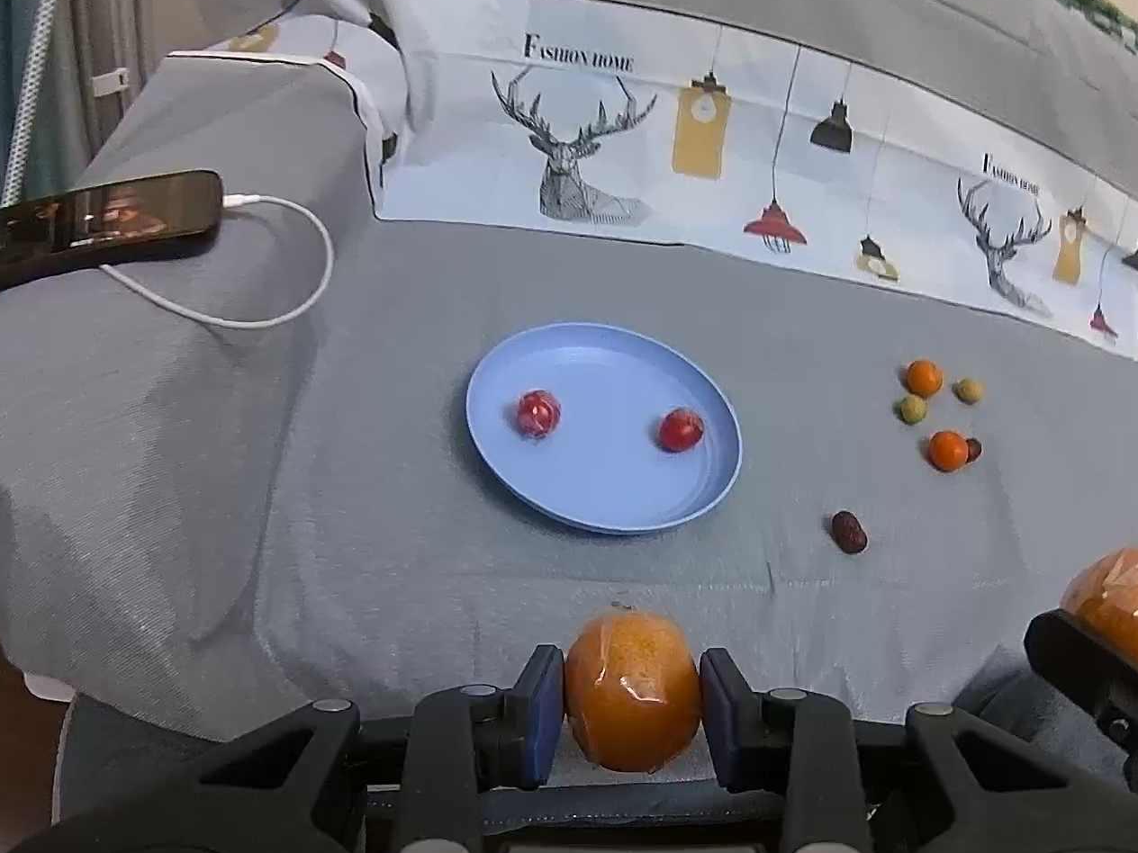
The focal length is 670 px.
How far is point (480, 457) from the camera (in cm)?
41.1
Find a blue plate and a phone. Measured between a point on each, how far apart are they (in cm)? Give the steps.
Blue plate: at (602, 477), depth ~ 45.1 cm
Phone: at (98, 225), depth ~ 25.1 cm
Gap in the image plane ~ 30.0 cm
Depth gap = 45.1 - 25.1 = 20.0 cm
Distance = sqrt(gap in the image plane**2 + depth gap**2) = sqrt(30.0**2 + 20.0**2) = 36.1 cm
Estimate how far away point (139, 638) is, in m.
0.206
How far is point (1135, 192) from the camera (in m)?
0.755
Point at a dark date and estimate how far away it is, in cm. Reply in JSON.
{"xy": [847, 531], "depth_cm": 46.3}
